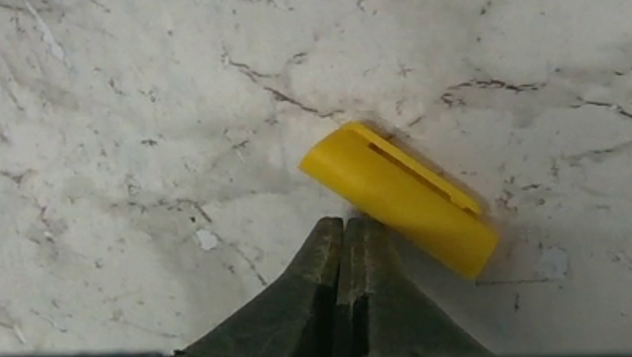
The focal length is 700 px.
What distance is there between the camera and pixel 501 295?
0.144 metres

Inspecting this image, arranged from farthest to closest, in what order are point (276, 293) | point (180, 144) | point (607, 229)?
point (180, 144)
point (607, 229)
point (276, 293)

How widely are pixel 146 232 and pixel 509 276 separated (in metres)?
0.092

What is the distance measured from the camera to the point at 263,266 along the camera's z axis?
0.169m

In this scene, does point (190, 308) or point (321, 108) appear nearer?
point (321, 108)

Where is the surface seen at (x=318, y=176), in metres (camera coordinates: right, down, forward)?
(0.001, 0.000, 0.146)

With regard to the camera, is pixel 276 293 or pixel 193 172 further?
pixel 193 172

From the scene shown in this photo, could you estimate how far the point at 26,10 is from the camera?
17.4 centimetres

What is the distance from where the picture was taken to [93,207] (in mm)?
187

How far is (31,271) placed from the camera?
207 millimetres

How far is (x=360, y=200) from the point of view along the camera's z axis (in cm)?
14.2

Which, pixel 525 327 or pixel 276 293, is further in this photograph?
pixel 525 327

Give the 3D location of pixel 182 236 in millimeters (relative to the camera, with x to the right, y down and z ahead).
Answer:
(-33, 14, 177)

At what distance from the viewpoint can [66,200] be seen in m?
0.191

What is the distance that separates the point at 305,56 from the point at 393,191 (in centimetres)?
3.4

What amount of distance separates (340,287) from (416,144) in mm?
45

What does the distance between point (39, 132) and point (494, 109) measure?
0.391ft

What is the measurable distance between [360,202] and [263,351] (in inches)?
2.58

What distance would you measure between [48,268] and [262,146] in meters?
0.084

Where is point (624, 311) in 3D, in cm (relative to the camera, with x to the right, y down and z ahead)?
(6.1, 2.6, 13.3)

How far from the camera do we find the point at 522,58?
0.126 meters

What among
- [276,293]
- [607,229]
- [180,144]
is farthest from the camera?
[180,144]

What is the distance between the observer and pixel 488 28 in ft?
0.415
